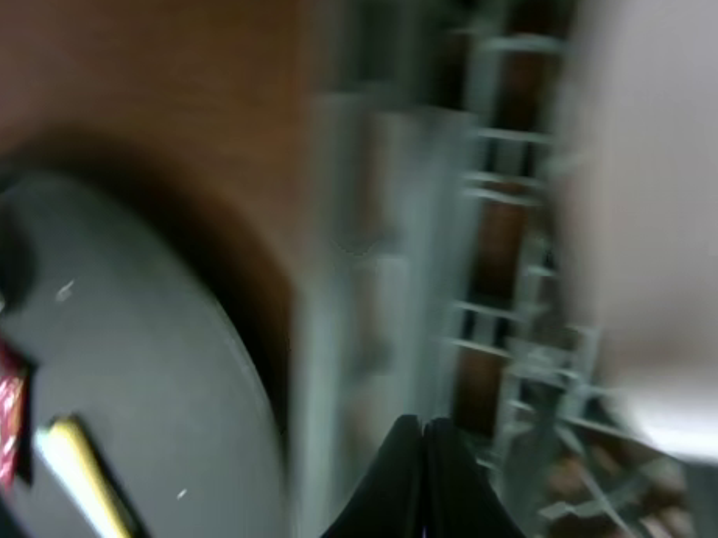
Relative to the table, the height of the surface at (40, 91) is zero millimetres.
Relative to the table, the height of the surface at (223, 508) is zero millimetres.
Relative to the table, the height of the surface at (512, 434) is nineteen millimetres.
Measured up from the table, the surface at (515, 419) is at nineteen millimetres.
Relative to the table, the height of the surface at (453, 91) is sixteen millimetres.
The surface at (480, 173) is twenty millimetres above the table.
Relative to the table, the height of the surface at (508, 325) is seventeen millimetres.
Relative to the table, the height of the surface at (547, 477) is nineteen millimetres.
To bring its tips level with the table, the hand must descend one hundred twenty-six millimetres.
